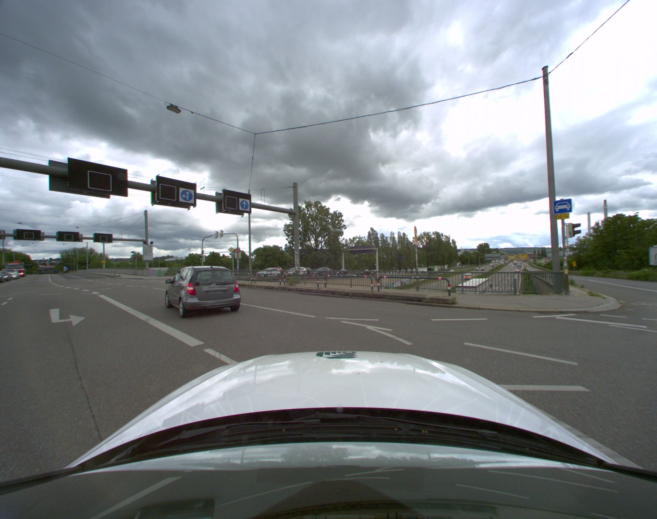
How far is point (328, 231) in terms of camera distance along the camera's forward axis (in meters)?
65.7

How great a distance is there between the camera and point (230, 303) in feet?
24.6

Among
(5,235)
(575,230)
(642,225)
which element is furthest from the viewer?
(642,225)

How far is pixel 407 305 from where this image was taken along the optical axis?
908 centimetres

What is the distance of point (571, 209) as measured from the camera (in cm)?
1064

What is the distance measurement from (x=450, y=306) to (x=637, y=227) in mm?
71743

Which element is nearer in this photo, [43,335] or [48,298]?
[43,335]

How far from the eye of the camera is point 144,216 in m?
38.3

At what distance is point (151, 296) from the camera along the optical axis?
14.2 m

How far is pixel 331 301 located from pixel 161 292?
41.2ft

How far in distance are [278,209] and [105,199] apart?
932 cm

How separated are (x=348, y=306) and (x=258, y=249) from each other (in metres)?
47.2

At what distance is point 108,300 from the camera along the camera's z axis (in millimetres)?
12526

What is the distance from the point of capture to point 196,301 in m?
6.99

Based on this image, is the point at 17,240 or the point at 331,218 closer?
the point at 17,240

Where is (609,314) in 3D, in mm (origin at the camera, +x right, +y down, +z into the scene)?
(7882, 1578, 7018)

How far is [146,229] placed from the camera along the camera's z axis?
3841cm

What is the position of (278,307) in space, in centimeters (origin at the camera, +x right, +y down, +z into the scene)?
(-200, 182, 910)

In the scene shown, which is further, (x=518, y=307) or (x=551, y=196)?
(x=551, y=196)

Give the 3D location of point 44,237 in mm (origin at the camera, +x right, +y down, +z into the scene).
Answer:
(-35845, -2523, 30522)

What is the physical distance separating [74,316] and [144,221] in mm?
36991

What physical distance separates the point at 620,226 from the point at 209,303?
70465mm

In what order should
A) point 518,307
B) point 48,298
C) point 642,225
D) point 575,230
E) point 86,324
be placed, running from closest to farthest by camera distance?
point 86,324 < point 518,307 < point 575,230 < point 48,298 < point 642,225
